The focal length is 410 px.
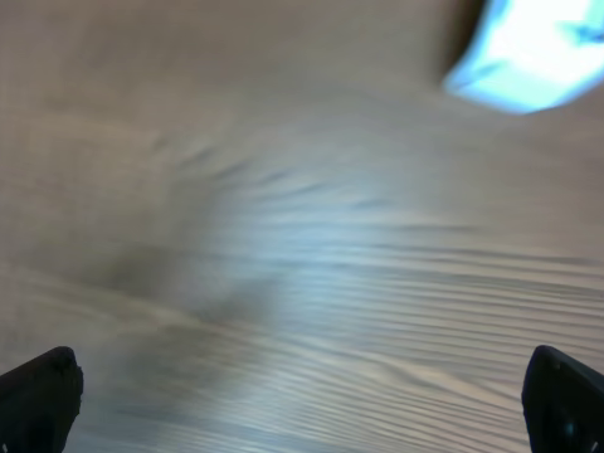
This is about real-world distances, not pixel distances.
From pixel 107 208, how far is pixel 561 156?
38.1cm

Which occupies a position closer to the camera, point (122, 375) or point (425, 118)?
point (122, 375)

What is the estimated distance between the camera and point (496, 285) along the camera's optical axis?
13.55 inches

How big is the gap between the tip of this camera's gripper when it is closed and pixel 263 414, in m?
0.230

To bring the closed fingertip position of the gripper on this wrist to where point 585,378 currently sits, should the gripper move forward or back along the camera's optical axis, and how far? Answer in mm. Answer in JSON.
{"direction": "back", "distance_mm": 24}

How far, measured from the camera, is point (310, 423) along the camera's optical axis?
30.4 centimetres

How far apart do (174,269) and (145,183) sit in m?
0.068

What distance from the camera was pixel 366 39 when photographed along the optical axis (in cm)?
34.4

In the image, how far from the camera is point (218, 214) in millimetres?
306

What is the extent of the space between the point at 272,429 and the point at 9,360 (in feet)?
0.627

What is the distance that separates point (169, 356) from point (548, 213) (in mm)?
332

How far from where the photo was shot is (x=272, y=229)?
0.313 m

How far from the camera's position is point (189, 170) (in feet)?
1.001

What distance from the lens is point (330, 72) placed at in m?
0.335

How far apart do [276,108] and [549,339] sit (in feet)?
0.966

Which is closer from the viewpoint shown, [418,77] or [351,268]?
[351,268]

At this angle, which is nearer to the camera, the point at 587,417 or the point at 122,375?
the point at 587,417

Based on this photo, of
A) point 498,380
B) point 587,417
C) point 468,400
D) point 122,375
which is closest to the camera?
point 587,417

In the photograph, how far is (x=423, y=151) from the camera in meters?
0.343

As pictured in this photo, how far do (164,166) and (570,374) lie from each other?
28.3 cm

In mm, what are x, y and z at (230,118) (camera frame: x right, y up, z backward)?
(-56, 84, -315)

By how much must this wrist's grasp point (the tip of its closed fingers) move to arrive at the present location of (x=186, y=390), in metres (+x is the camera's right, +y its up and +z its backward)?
(-0.077, -0.085, -0.195)

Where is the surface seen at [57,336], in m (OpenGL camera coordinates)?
(-0.172, -0.077, -0.276)

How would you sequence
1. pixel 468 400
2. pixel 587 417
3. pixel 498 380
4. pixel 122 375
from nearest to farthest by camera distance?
pixel 587 417 → pixel 498 380 → pixel 122 375 → pixel 468 400

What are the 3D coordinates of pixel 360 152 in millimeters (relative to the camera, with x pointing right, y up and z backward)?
(46, 59, -333)

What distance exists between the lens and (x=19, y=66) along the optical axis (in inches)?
11.37

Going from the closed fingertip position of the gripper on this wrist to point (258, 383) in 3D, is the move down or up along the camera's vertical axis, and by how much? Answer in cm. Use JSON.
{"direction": "down", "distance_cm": 8.2}
